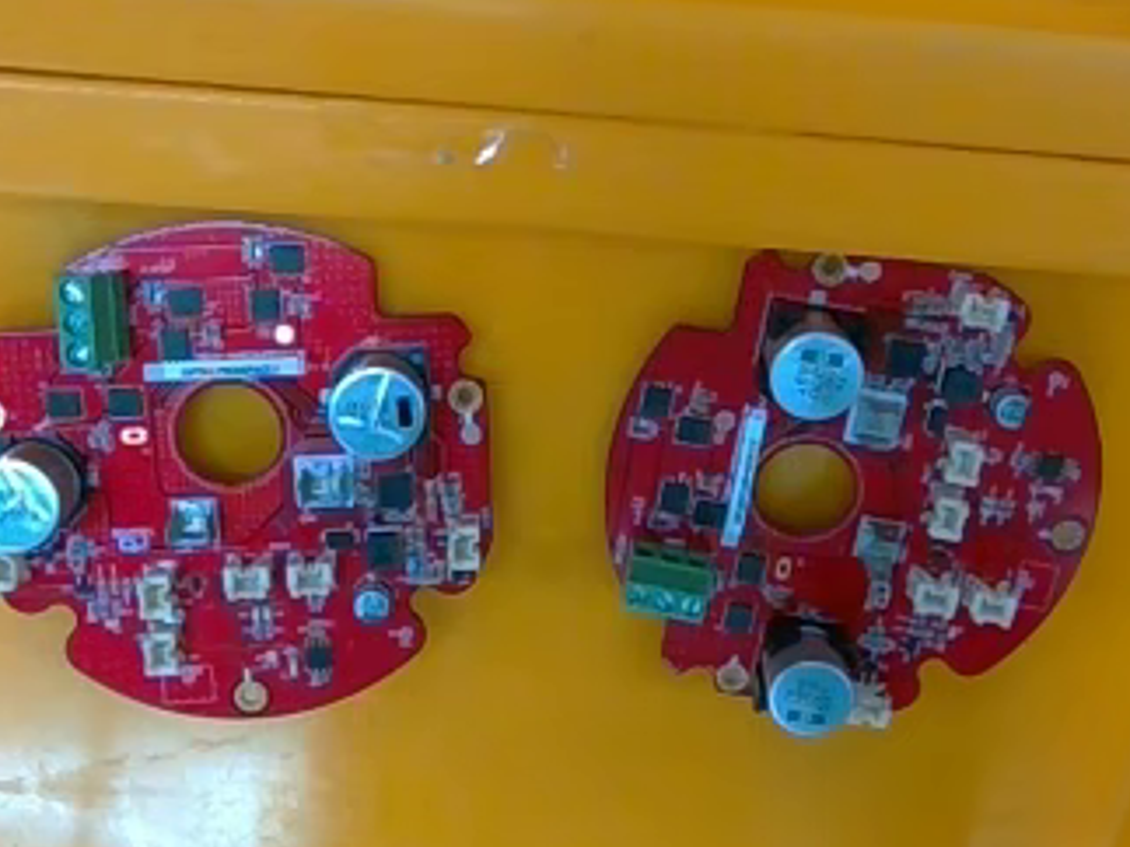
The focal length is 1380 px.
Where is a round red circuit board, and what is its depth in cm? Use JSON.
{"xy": [970, 498], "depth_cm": 25.3}
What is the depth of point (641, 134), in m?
0.173
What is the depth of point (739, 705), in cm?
28.3
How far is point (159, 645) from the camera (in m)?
0.251
